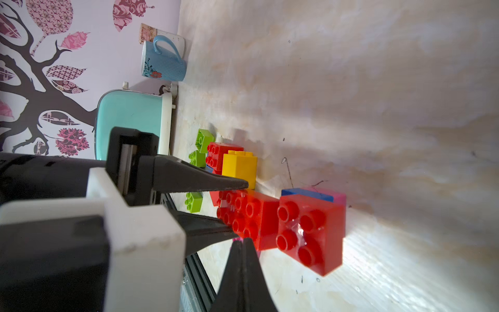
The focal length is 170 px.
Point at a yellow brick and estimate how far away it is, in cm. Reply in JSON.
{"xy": [240, 167], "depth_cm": 20.7}
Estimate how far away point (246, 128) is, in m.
0.245
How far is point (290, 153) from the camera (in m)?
0.180
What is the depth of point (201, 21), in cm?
41.3
